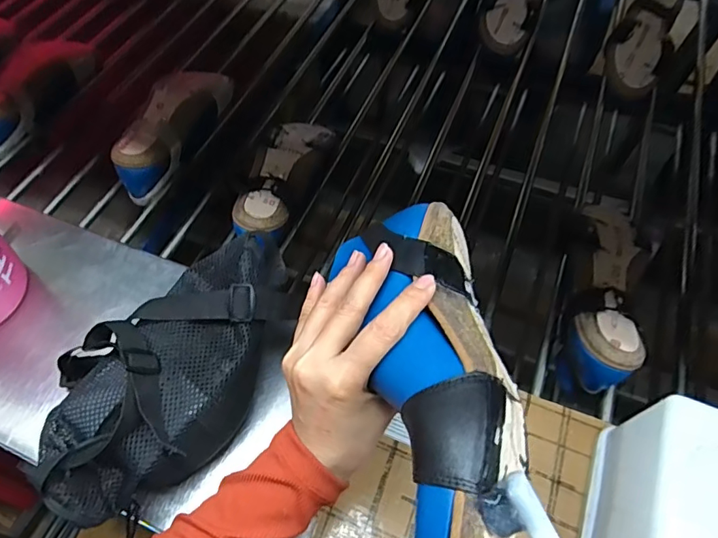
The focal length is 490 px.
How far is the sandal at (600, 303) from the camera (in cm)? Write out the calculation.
Opposite edges: (622, 213), (591, 394)
Physical size ≈ 19.9 cm
Apparent size = √((622 − 591)² + (394 − 213)²) = 184 px
Depth = focal length × physical size ÷ apparent size = 490 × 19.9 ÷ 184 = 53.0 cm
